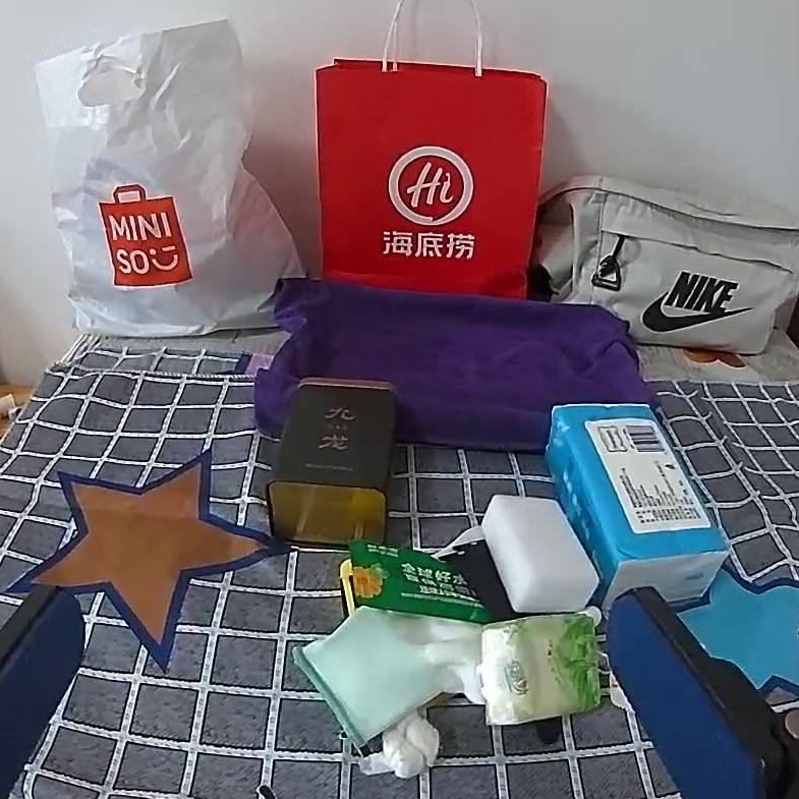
Input: Which way do you tap the grey Nike pouch, left or right in this view, to open the gap between it and the green tissue packet at pixel 541,669?
Output: right
Input: Using a camera frame where z increases straight out from the lens, is the z value of the green tissue packet at pixel 541,669 smaller than that of the grey Nike pouch?
Output: yes
Input: If a grasp were aimed at the exact centre of this view, on which side of the gripper would the blue tissue pack be, right or left?
Output: right
